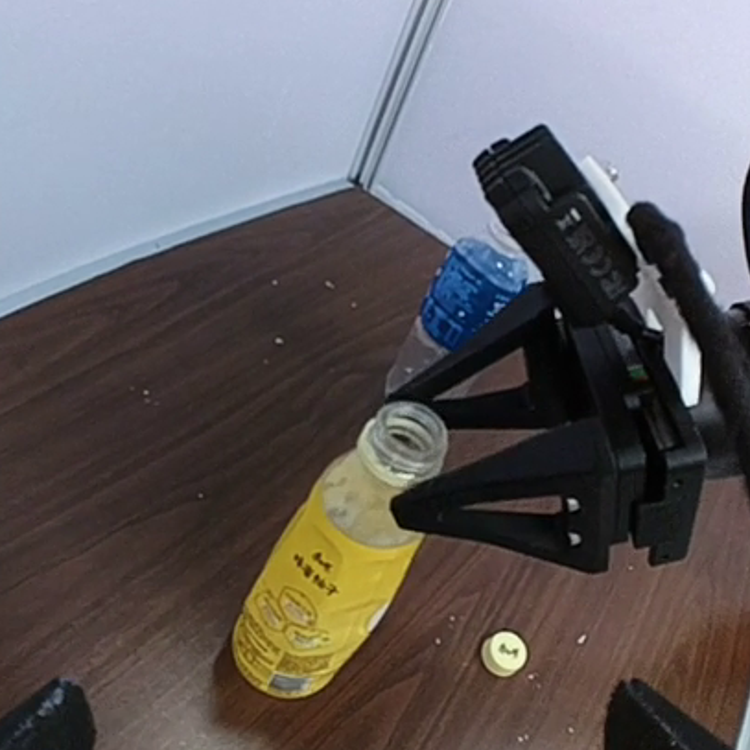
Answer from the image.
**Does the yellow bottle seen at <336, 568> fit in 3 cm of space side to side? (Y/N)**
N.

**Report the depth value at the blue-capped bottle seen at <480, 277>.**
0.411 m.

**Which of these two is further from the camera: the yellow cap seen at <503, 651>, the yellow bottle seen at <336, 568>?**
The yellow cap.

